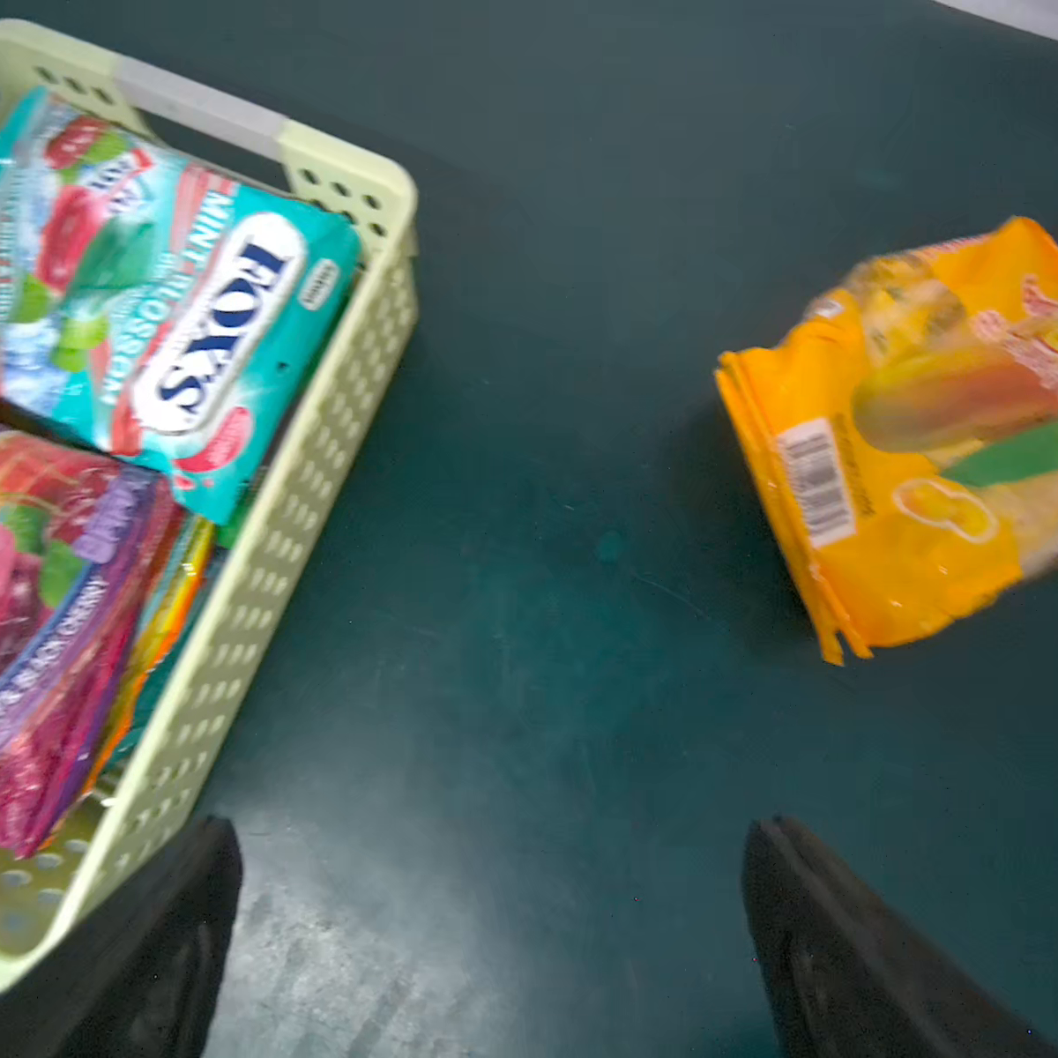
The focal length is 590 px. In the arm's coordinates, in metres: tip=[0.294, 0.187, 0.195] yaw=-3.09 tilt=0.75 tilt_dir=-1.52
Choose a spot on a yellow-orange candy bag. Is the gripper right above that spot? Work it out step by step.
Yellow-orange candy bag: at (942, 438)
Going straight down, the gripper lands at: (481, 756)
Error right in the image ≈ 0.200 m
Error up in the image ≈ 0.127 m
Image right, in the arm's axes = (cos(yaw), sin(yaw)) = (cos(-3.09), sin(-3.09)) = (-0.999, -0.052)
Image up, in the arm's axes = (-sin(yaw), cos(yaw)) = (0.052, -0.999)
Move = error right × image right + error up × image up = 0.200 × (-0.999, -0.052) + 0.127 × (0.052, -0.999) = (-0.193, -0.137) m
Target = tip + move = (0.294, 0.187) + (-0.193, -0.137) = (0.101, 0.050) m
Distance to move = √((-0.193)² + (-0.137)²) = 0.237 m
Lined up (within 0.02 m)? 0.237 ≥ 0.02, so no
